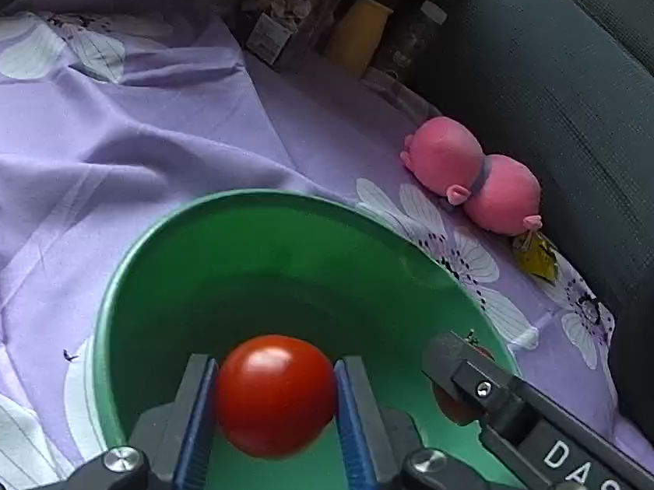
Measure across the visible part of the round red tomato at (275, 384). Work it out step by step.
True size ≈ 3.1 cm
Edges: (275, 334), (275, 458)
Size in the image = 458 - 334 = 124 px
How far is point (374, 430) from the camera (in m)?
0.085
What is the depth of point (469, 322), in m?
0.247
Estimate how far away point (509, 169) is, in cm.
48.9
